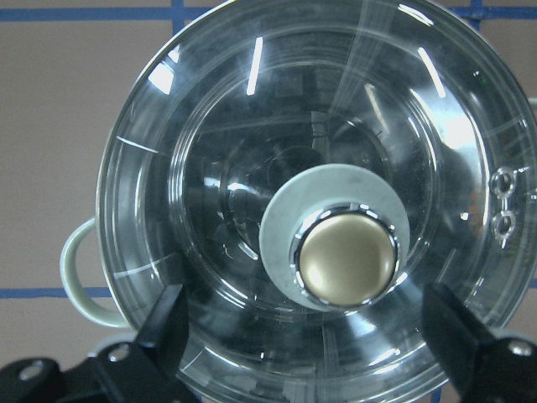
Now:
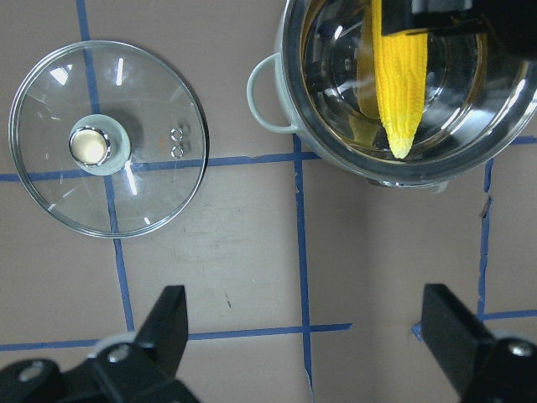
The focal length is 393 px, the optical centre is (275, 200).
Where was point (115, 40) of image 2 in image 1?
out of view
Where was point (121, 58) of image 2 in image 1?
out of view
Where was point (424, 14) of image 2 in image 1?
moved
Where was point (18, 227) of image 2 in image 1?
out of view
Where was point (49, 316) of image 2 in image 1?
out of view
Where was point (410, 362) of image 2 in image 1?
out of view
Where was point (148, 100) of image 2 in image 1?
out of view
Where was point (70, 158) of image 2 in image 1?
out of view
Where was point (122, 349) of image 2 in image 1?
on the gripper
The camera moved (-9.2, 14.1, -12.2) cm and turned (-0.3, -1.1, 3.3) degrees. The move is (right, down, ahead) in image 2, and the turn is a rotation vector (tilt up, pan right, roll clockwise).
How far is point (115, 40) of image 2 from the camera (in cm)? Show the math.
In image 1: out of view, so can't triangulate
Depth by eye ≈ 45.6 cm
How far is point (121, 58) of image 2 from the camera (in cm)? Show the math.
In image 1: out of view, so can't triangulate
Depth by eye ≈ 46.0 cm
